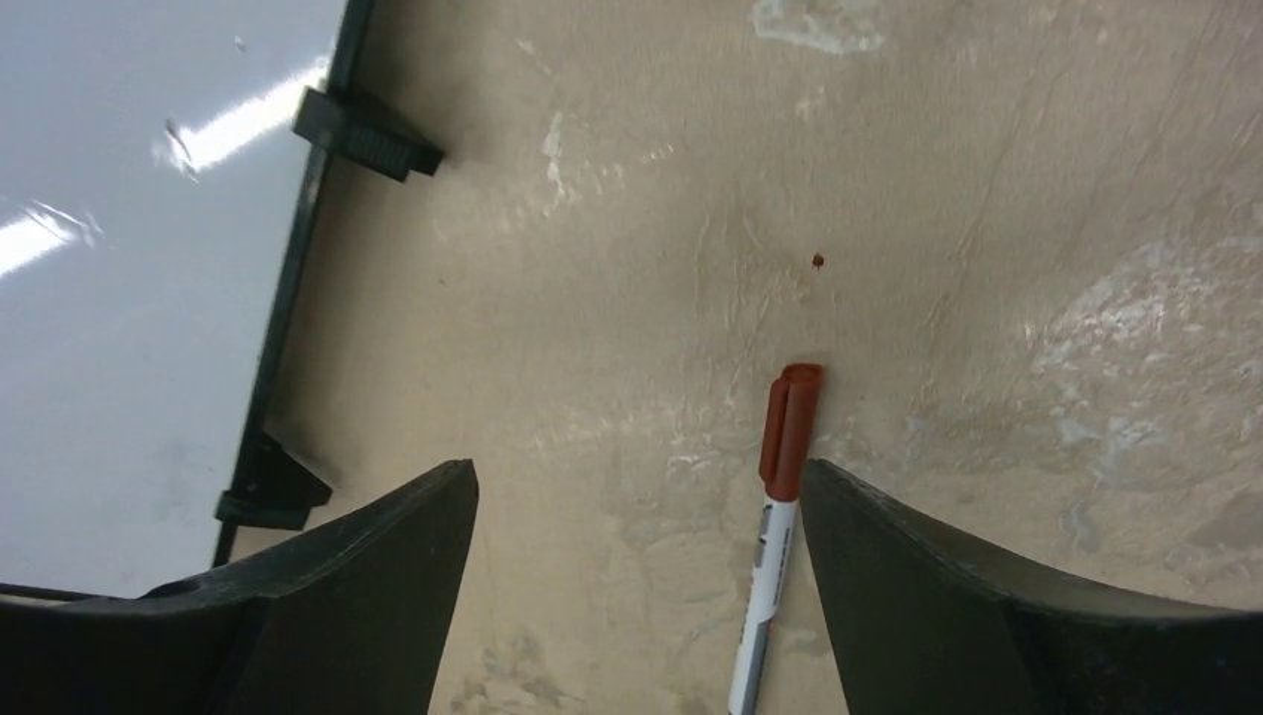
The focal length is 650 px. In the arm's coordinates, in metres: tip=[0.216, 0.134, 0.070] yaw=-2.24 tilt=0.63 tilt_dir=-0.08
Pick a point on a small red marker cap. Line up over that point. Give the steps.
Small red marker cap: pixel (800, 383)
Spot straight below the gripper: (709, 396)
Gap right in the picture ≈ 0.028 m
Gap up in the picture ≈ 0.010 m
Picture right, in the arm's axes = (cos(yaw), sin(yaw)) = (cos(-2.24), sin(-2.24)) = (-0.620, -0.784)
Picture up, in the arm's axes = (-sin(yaw), cos(yaw)) = (0.784, -0.620)
Move = gap right * picture right + gap up * picture up = 0.028 * (-0.620, -0.784) + 0.010 * (0.784, -0.620) = (-0.010, -0.028) m
Target = tip + move = (0.216, 0.134) + (-0.010, -0.028) = (0.206, 0.106) m
Length of the move = sqrt((-0.010)^2 + (-0.028)^2) = 0.030 m
Lined up before moving (within 0.02 m)? 0.030 >= 0.02, so no
